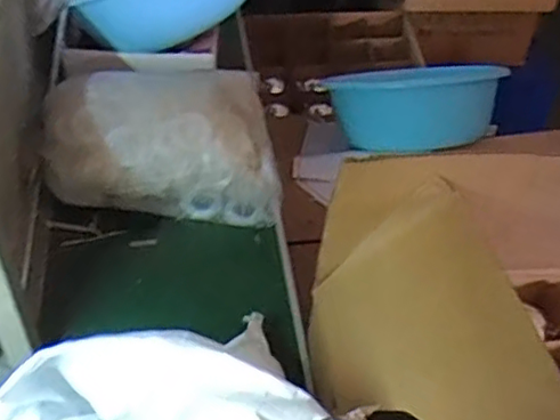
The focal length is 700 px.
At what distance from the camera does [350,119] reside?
4.624 feet

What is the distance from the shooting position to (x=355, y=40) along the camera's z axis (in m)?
1.86

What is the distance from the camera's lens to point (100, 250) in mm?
1014

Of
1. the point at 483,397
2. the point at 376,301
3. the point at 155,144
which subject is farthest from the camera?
the point at 155,144

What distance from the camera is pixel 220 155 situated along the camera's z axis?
1017mm

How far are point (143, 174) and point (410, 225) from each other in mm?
433

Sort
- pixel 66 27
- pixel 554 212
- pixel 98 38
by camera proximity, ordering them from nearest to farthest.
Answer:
pixel 554 212, pixel 98 38, pixel 66 27

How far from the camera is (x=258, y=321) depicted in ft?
2.94

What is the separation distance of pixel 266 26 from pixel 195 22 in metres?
0.67

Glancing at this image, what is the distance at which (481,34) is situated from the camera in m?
2.09

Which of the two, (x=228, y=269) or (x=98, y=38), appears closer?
(x=228, y=269)

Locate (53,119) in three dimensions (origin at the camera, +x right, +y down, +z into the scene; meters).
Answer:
(-0.326, -0.131, 1.019)

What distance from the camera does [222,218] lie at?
3.447 feet

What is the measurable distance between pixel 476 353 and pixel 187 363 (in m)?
0.26

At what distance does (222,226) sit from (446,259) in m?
0.42

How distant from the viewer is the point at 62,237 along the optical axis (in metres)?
1.00

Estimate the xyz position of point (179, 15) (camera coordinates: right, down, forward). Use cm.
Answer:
(-16.2, -31.4, 113.8)

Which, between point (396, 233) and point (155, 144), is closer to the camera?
point (396, 233)

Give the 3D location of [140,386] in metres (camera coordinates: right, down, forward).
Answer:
(-0.126, 0.160, 0.640)

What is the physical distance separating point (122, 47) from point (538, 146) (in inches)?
31.64

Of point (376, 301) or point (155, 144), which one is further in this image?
point (155, 144)

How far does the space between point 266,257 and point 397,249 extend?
1.099 ft

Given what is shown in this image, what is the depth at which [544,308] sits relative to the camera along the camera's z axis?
942 mm
